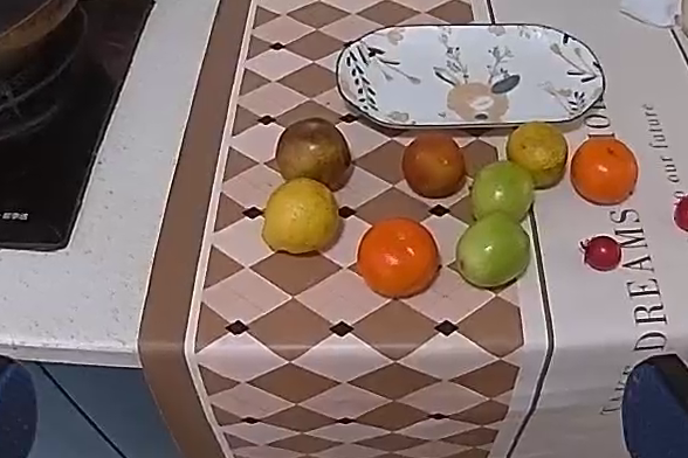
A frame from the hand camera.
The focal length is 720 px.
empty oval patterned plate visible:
yes
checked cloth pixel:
column 355, row 386
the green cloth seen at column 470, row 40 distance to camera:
not in frame
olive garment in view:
no
